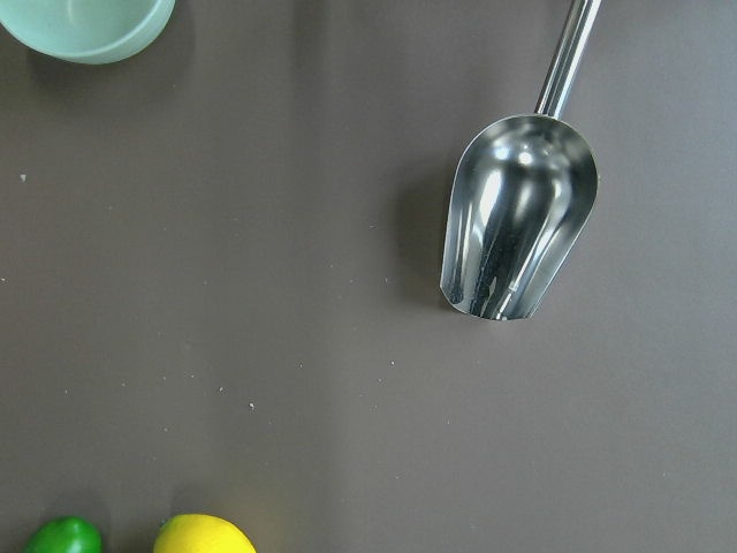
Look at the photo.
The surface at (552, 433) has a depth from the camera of 0.40 m.
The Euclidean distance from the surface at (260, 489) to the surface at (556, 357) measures 0.25 m.
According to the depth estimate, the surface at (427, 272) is 0.41 m from the camera.
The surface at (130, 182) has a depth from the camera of 0.42 m.
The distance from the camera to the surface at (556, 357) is 0.40 m.
